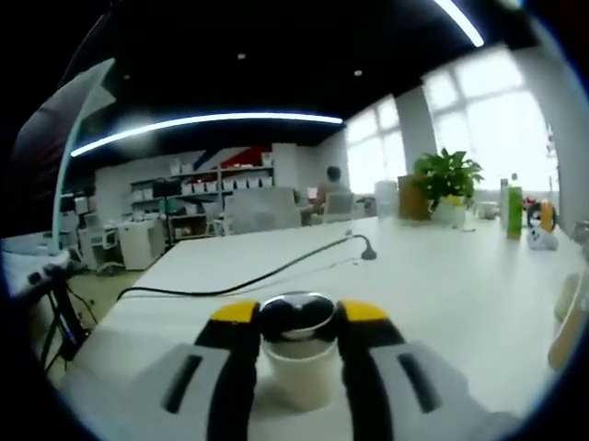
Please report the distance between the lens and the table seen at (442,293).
21.3 cm
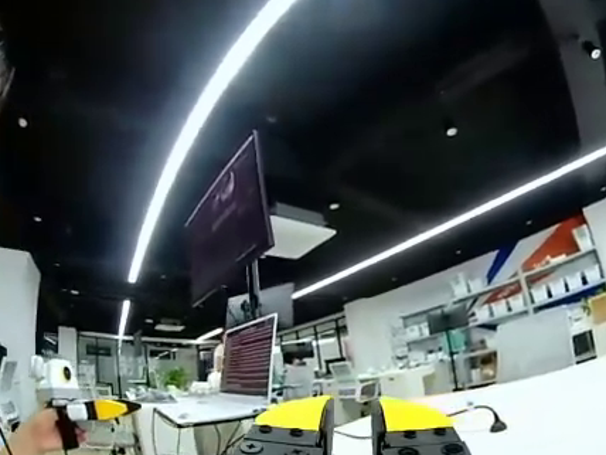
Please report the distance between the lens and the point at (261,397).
66.0 cm
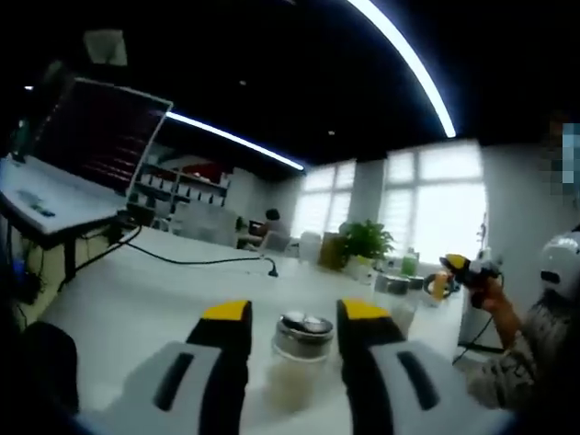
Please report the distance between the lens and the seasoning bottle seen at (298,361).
10.8 cm
